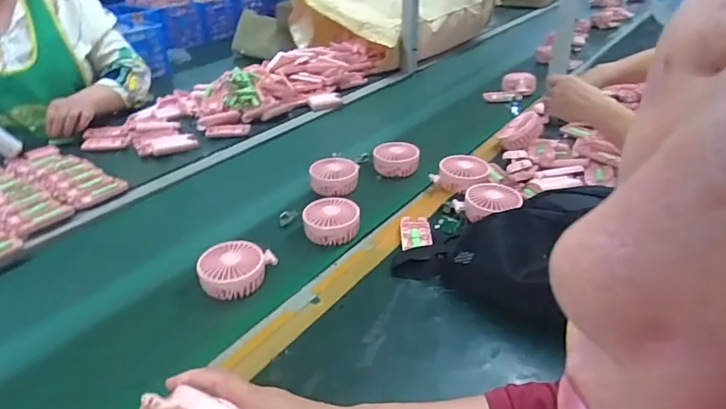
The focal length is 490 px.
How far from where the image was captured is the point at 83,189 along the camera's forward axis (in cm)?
86.7

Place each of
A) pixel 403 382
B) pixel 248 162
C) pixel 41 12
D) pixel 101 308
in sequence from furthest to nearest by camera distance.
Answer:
pixel 41 12
pixel 248 162
pixel 101 308
pixel 403 382

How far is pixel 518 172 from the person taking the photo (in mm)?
857

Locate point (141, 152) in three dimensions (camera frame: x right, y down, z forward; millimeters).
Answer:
(-458, -107, 1018)

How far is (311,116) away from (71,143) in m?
0.533

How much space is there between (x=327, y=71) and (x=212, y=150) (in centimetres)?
44.8

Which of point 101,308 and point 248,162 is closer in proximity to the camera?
point 101,308

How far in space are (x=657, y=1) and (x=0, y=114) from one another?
171.9 centimetres

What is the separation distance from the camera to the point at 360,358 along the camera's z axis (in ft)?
1.880

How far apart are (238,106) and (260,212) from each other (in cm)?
42.7

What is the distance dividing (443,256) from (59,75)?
1020 millimetres

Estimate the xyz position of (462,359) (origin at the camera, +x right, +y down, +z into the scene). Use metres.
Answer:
(0.119, 0.185, 0.589)

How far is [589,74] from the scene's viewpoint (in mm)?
1087

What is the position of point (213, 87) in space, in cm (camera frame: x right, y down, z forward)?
(-36.6, -28.6, 120.7)

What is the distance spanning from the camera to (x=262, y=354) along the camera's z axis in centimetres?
57.1

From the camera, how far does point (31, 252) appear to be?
29.26 inches

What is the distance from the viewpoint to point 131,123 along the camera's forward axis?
3.743ft

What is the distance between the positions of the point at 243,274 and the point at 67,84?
843mm

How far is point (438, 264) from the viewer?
68.8 centimetres

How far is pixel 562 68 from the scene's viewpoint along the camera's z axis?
1.510 metres

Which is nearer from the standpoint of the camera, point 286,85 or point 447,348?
point 447,348

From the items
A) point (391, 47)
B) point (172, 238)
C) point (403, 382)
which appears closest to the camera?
point (403, 382)

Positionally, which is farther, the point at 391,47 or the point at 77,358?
the point at 391,47
